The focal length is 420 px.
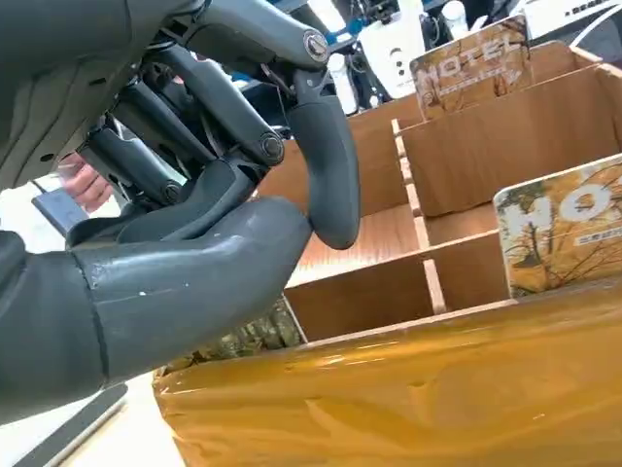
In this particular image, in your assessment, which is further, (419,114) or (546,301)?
(419,114)

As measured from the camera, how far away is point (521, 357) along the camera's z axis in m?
0.111

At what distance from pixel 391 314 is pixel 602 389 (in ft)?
0.202

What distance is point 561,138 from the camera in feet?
0.683

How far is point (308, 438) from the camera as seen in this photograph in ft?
0.428

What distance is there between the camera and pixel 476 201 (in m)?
0.223

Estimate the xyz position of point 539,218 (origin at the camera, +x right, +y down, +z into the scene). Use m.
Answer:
(0.050, -0.003, 0.094)

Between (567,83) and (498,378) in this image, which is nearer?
(498,378)

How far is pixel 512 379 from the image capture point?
0.370ft

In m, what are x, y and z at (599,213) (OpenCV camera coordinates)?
(0.062, -0.004, 0.093)

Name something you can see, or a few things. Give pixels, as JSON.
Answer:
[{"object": "patterned card", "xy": [254, 334]}]

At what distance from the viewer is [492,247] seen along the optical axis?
0.446 ft

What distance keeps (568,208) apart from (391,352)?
56 millimetres

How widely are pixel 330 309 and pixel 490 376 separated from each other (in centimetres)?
5.7

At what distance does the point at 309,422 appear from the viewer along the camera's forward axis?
0.129 meters

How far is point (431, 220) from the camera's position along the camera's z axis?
22.7 centimetres

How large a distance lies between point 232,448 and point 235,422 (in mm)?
11

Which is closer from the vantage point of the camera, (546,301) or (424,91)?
(546,301)
